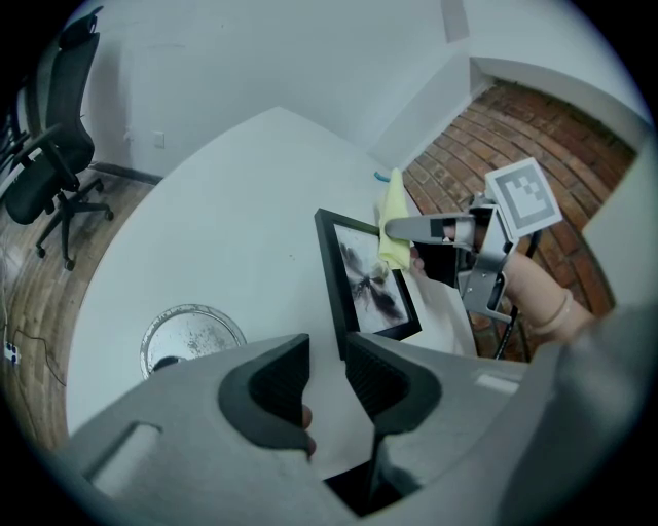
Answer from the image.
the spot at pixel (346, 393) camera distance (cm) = 9.8
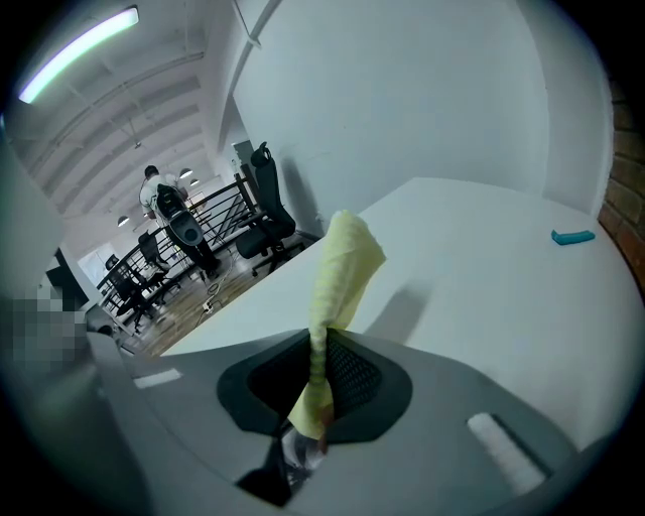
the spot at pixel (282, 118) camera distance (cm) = 98.3
